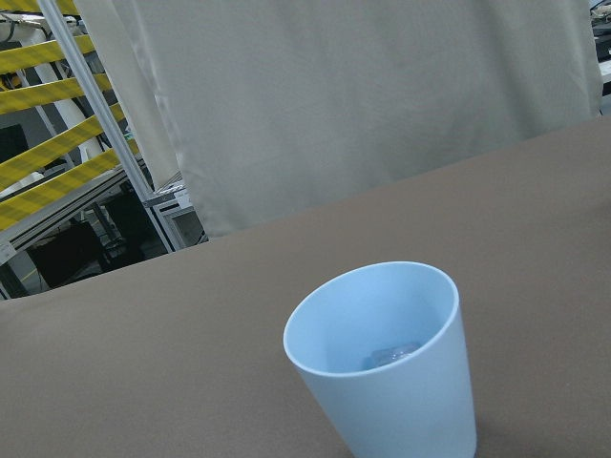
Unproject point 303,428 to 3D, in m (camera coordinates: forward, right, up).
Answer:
(0.256, -0.002, -0.114)

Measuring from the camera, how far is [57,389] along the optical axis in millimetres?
397

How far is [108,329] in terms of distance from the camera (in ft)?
1.57

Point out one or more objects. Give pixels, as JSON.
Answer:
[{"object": "ice", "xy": [391, 356]}]

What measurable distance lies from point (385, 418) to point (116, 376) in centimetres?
29.5

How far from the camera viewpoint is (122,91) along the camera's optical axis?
4.316 feet

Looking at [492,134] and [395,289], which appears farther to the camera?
[492,134]

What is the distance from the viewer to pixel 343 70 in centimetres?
107.2

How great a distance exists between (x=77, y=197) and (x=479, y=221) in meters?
1.91

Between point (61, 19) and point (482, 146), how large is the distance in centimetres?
111.6

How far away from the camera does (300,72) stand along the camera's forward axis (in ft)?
3.55

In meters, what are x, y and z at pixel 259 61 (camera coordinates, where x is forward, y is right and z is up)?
(1.082, -0.114, 0.414)

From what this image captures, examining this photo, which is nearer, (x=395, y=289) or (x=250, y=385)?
(x=395, y=289)

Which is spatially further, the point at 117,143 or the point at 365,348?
the point at 117,143

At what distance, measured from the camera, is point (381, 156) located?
1139 mm

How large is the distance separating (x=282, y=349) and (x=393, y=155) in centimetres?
88.6

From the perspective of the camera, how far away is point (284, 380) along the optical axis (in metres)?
0.30

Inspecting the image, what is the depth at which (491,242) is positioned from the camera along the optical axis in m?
0.36
